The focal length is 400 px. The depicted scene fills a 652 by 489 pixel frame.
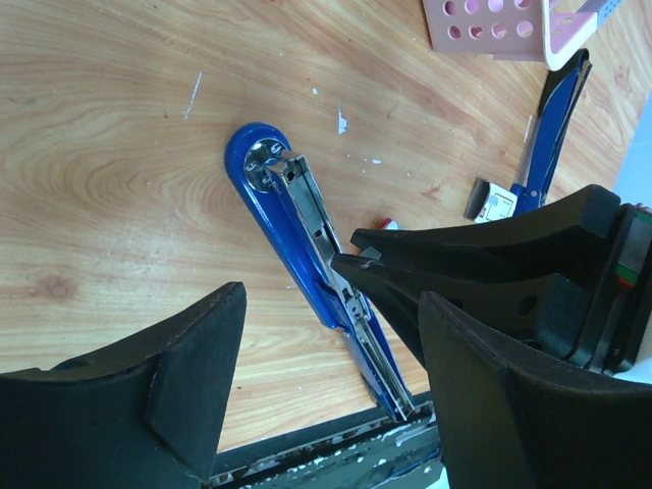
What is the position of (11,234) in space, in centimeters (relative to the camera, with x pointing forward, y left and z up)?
(15.5, 12.6, 0.5)

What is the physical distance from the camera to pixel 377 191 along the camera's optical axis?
0.933ft

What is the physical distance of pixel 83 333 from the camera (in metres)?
0.183

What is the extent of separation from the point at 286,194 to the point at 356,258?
4.8 cm

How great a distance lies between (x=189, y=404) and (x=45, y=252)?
0.115 metres

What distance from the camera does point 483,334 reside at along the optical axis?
0.325 ft

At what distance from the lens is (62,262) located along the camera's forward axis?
169mm

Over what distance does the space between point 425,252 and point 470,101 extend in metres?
0.197

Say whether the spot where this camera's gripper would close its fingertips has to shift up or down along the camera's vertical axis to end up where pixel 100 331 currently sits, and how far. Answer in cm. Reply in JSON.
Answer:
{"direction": "down", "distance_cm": 2.1}

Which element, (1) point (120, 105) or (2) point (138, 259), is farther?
(2) point (138, 259)

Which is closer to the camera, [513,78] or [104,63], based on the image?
[104,63]

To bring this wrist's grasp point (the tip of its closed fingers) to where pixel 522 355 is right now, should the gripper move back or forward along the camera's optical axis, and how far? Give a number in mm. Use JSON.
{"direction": "back", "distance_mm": 63}

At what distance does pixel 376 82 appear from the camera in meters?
0.253

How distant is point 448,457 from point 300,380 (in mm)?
197

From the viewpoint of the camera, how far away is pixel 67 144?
0.517 ft

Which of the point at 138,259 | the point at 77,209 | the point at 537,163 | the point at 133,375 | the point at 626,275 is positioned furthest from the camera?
the point at 537,163

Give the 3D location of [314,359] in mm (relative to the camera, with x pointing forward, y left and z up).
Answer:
(295, 13, -82)

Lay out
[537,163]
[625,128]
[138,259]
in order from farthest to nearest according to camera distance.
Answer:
1. [625,128]
2. [537,163]
3. [138,259]

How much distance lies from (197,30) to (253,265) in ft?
0.404

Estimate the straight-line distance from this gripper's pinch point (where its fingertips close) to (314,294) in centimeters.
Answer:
10.8

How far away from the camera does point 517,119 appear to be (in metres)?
0.384

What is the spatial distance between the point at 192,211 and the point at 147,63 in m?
0.069

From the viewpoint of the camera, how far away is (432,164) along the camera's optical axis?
317 mm

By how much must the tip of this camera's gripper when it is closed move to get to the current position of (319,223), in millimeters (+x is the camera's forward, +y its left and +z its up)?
(72, 6, 32)

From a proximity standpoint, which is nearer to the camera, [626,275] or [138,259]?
[626,275]

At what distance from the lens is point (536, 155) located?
404mm

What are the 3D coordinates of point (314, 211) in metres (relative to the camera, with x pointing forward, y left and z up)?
(0.215, 0.010, 0.020)
